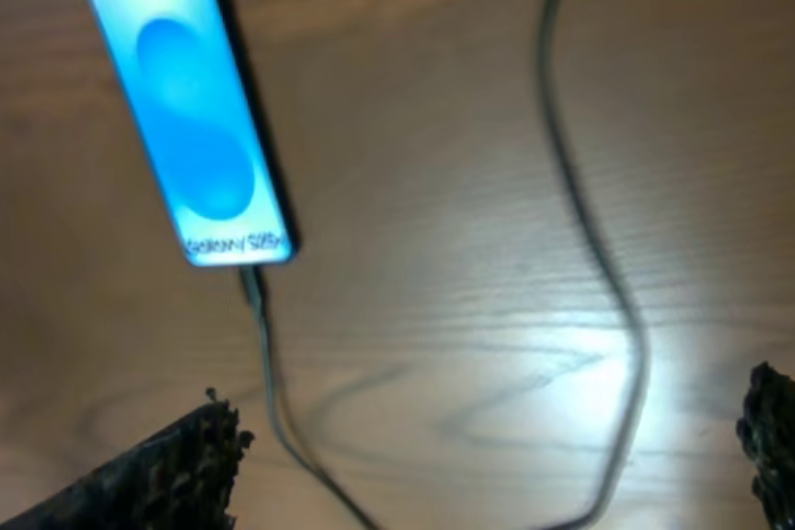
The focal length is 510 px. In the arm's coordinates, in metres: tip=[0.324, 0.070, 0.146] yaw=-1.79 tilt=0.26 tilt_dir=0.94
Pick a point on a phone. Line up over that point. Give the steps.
Phone: at (154, 2)
Where the gripper would land: (549, 216)
Offset right in the image ≈ -0.190 m
Offset up in the image ≈ 0.096 m
Image right, in the arm's axes = (cos(yaw), sin(yaw)) = (cos(-1.79), sin(-1.79)) = (-0.217, -0.976)
Image up, in the arm's axes = (-sin(yaw), cos(yaw)) = (0.976, -0.217)
Move = offset right × image right + offset up × image up = -0.190 × (-0.217, -0.976) + 0.096 × (0.976, -0.217) = (0.135, 0.165) m
New position = tip + move = (0.324, 0.070) + (0.135, 0.165) = (0.459, 0.235) m
Length of the move = √(0.135² + 0.165²) = 0.213 m
Already lined up (within 0.02 m)? 0.213 ≥ 0.02, so no
